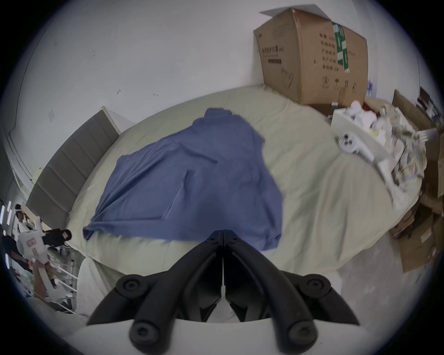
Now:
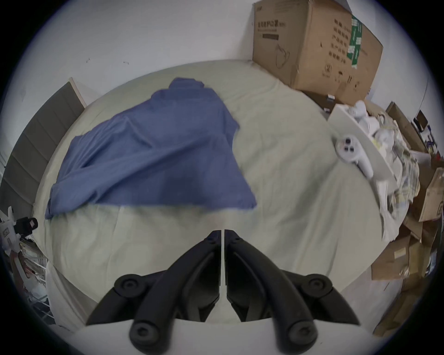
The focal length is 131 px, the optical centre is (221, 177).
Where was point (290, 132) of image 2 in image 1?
[301, 139]
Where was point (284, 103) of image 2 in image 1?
[295, 118]
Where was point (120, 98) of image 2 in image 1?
[159, 126]
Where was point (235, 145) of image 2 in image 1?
[264, 152]
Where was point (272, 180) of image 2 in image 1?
[291, 171]
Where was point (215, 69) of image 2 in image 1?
[236, 97]
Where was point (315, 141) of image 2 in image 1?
[320, 142]
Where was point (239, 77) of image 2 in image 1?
[257, 102]
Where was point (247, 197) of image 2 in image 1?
[276, 182]
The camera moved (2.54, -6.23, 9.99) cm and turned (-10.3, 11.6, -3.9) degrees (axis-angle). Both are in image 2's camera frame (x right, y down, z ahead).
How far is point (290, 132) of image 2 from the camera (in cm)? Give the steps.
Match in image 1: (301, 139)
Lens distortion: too large to triangulate
Estimated depth ~ 25.0 cm
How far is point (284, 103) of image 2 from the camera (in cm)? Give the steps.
Match in image 1: (295, 118)
Lens distortion: too large to triangulate
Estimated depth ~ 31.6 cm
